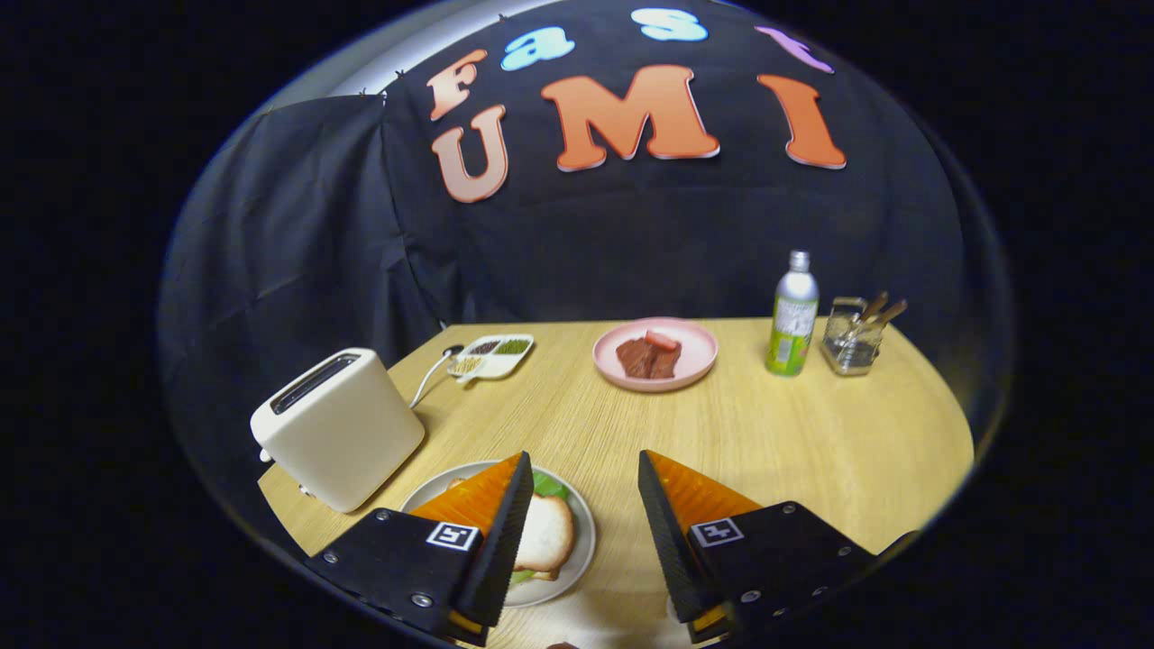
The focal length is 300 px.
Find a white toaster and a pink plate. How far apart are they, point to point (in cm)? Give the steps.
White toaster: at (354, 444), depth ≈ 24.4 cm
Pink plate: at (687, 332), depth ≈ 52.4 cm
Difference in the image plane ≈ 48.3 cm
Depth difference = 52.4 - 24.4 = 28.0 cm
Straight-line distance = √(difference in the image plane² + depth difference²) = √(48.3² + 28.0²) = 55.8 cm
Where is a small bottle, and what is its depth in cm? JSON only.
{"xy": [795, 303], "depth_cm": 29.7}
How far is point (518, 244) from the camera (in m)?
0.762
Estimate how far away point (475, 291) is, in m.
0.938
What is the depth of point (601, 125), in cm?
49.6
